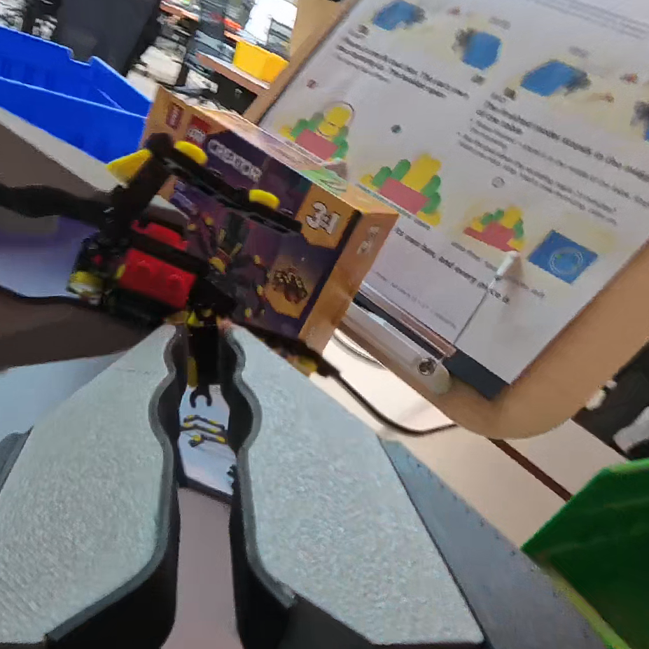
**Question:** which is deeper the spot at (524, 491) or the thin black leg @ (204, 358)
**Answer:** The spot at (524, 491)

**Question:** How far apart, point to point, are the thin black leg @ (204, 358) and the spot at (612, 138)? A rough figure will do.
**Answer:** 36 centimeters

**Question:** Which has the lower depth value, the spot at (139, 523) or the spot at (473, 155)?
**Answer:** The spot at (139, 523)

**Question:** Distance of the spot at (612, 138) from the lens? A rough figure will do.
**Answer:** 41 centimeters

